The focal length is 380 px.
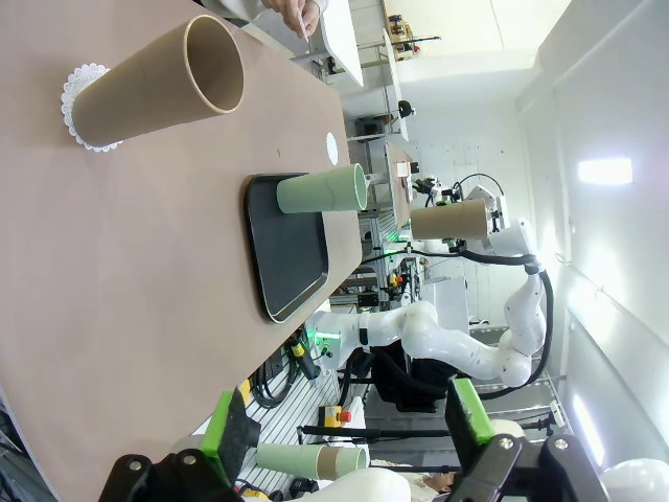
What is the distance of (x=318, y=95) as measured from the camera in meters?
0.998

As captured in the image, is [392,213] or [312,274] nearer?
[312,274]

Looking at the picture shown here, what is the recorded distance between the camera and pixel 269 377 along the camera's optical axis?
0.888 m

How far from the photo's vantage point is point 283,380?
98.3cm

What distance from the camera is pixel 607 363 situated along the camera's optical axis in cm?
273.9

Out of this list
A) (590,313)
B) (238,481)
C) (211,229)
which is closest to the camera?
(211,229)

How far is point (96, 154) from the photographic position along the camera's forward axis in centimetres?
32.0

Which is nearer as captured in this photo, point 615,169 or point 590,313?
point 615,169

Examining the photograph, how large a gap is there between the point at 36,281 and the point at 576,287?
448.5cm

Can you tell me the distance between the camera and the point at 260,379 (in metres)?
0.846

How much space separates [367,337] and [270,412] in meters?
0.401

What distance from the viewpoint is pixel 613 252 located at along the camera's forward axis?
2631mm

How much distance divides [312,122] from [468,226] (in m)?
0.470

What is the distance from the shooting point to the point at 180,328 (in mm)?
430

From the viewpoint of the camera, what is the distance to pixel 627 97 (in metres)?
1.982

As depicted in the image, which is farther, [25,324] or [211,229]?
[211,229]

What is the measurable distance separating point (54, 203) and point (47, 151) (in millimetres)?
49

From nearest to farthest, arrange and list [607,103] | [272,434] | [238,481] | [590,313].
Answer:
1. [238,481]
2. [272,434]
3. [607,103]
4. [590,313]

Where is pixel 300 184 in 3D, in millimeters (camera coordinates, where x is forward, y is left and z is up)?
(683, 58, 129)

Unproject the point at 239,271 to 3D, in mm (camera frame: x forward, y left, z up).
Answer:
(570, 142, -25)

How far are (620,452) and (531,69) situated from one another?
400.1cm

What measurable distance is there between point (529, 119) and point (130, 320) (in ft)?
18.872

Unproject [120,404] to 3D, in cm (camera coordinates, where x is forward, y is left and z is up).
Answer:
(32.3, 21.5, -15.1)
